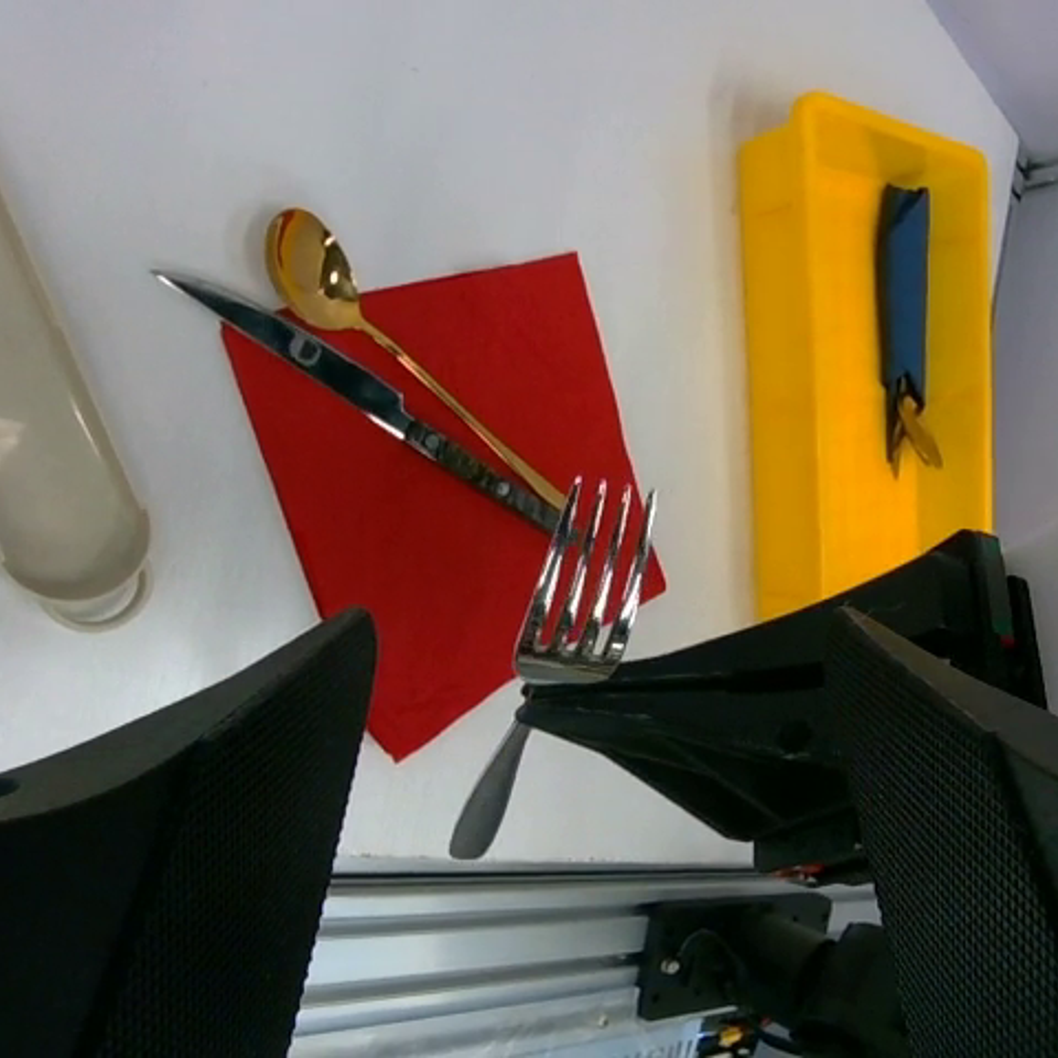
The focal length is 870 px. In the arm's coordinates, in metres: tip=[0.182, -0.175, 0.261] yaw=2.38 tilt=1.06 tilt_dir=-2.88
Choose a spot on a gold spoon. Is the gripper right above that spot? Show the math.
Gold spoon: at (318, 267)
Going straight down, the gripper lands at: (154, 565)
Offset right in the picture ≈ 0.055 m
Offset up in the picture ≈ 0.119 m
Picture right, in the arm's axes = (cos(yaw), sin(yaw)) = (cos(2.38), sin(2.38)) = (-0.724, 0.690)
Picture up, in the arm's axes = (-sin(yaw), cos(yaw)) = (-0.690, -0.724)
Move = offset right × picture right + offset up × picture up = 0.055 × (-0.724, 0.690) + 0.119 × (-0.690, -0.724) = (-0.122, -0.048) m
New position = tip + move = (0.182, -0.175) + (-0.122, -0.048) = (0.060, -0.223) m
Distance to move = √((-0.122)² + (-0.048)²) = 0.131 m
Lined up (within 0.02 m)? 0.131 ≥ 0.02, so no
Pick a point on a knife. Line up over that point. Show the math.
Knife: at (362, 391)
Going straight down, the gripper lands at: (154, 565)
Offset right in the picture ≈ 0.084 m
Offset up in the picture ≈ 0.073 m
Picture right, in the arm's axes = (cos(yaw), sin(yaw)) = (cos(2.38), sin(2.38)) = (-0.724, 0.690)
Picture up, in the arm's axes = (-sin(yaw), cos(yaw)) = (-0.690, -0.724)
Move = offset right × picture right + offset up × picture up = 0.084 × (-0.724, 0.690) + 0.073 × (-0.690, -0.724) = (-0.111, 0.005) m
New position = tip + move = (0.182, -0.175) + (-0.111, 0.005) = (0.071, -0.170) m
Distance to move = √((-0.111)² + 0.005²) = 0.111 m
Lined up to begin with (within 0.02 m)? 0.111 ≥ 0.02, so no
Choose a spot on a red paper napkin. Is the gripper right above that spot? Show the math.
Red paper napkin: at (435, 499)
Going straight down, the gripper lands at: (154, 565)
Offset right in the picture ≈ 0.122 m
Offset up in the picture ≈ 0.026 m
Picture right, in the arm's axes = (cos(yaw), sin(yaw)) = (cos(2.38), sin(2.38)) = (-0.724, 0.690)
Picture up, in the arm's axes = (-sin(yaw), cos(yaw)) = (-0.690, -0.724)
Move = offset right × picture right + offset up × picture up = 0.122 × (-0.724, 0.690) + 0.026 × (-0.690, -0.724) = (-0.106, 0.065) m
New position = tip + move = (0.182, -0.175) + (-0.106, 0.065) = (0.076, -0.110) m
Distance to move = √((-0.106)² + 0.065²) = 0.124 m
Lined up (within 0.02 m)? 0.124 ≥ 0.02, so no
